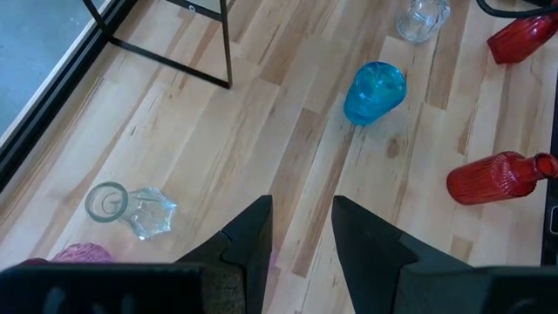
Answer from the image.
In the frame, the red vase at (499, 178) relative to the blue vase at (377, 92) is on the right.
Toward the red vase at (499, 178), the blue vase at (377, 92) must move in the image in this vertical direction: down.
